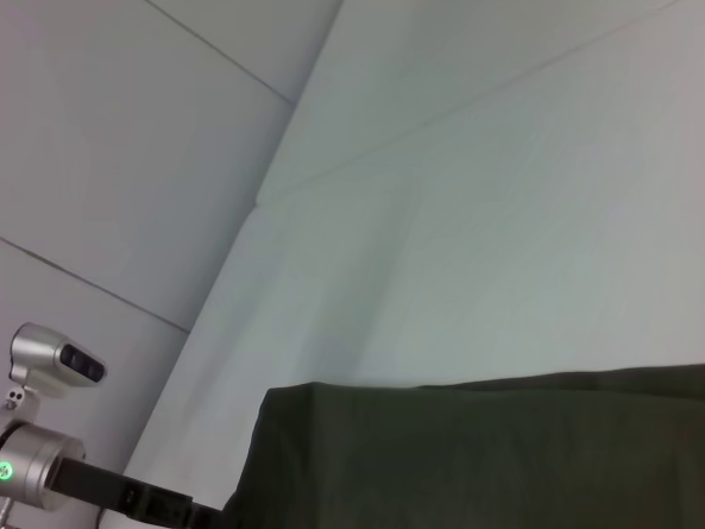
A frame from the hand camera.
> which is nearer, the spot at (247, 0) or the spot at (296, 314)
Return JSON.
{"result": "spot at (296, 314)"}
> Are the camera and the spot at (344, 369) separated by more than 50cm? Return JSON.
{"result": true}
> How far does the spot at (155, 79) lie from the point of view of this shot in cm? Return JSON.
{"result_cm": 106.2}
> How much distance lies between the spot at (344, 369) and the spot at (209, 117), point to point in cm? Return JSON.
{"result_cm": 62.8}
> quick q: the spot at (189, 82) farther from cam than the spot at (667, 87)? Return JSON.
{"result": true}
